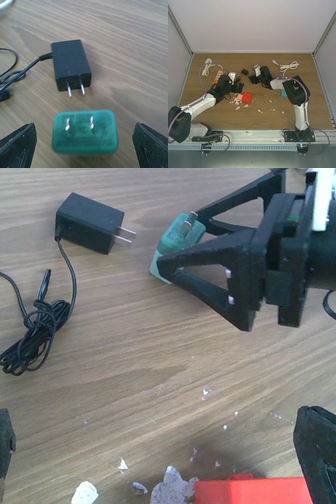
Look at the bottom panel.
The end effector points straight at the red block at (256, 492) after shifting 5.3 centimetres to the right and 7.7 centimetres down.
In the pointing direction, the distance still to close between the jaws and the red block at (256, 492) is 3.2 centimetres.
